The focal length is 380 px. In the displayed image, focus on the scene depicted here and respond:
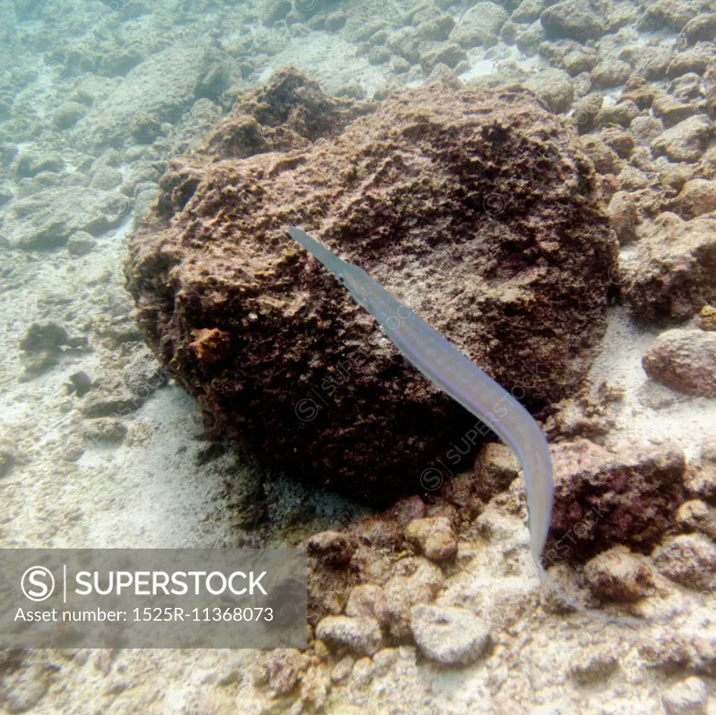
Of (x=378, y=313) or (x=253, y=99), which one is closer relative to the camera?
(x=378, y=313)

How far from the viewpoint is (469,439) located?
3514 mm

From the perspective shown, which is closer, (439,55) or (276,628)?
(276,628)

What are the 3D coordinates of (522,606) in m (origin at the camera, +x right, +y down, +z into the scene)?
(1.15, 1.74, 2.68)

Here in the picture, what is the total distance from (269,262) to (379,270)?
968 millimetres

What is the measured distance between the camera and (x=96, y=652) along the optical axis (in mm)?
3705

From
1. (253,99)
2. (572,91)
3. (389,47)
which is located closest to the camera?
(253,99)

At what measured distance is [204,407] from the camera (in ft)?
12.1

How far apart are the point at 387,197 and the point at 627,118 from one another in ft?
20.2

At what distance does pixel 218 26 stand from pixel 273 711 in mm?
31793

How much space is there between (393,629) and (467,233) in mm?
3363

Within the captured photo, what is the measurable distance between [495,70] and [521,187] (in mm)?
11482

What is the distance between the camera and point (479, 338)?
327 cm

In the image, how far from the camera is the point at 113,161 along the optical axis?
15.1 meters

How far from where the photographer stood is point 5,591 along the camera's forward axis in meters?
4.37

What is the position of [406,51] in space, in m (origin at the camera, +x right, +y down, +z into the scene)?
(1.85, -11.55, 14.45)

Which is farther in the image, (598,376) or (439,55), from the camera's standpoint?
(439,55)

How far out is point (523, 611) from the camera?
2.66 m

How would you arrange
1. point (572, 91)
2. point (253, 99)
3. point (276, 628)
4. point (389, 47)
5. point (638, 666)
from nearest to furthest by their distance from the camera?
point (638, 666) < point (276, 628) < point (253, 99) < point (572, 91) < point (389, 47)

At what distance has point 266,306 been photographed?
3057 millimetres

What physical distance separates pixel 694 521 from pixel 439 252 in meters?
2.71

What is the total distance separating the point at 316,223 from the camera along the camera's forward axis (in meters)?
3.47

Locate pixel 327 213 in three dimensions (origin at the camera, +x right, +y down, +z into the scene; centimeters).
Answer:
(-28, -133, 354)
